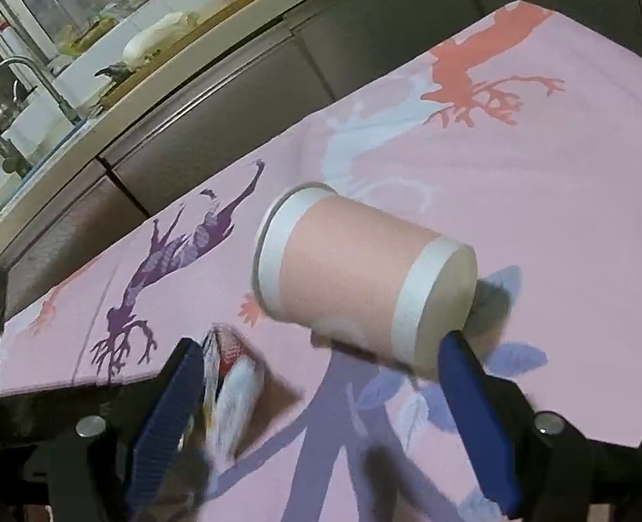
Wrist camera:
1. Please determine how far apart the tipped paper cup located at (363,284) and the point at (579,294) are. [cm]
9.6 centimetres
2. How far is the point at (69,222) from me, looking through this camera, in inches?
24.4 inches
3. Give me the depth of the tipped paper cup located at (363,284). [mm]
149 millimetres
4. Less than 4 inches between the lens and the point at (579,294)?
No
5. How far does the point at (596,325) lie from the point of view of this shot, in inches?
5.6 inches
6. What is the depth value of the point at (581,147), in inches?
7.8 inches
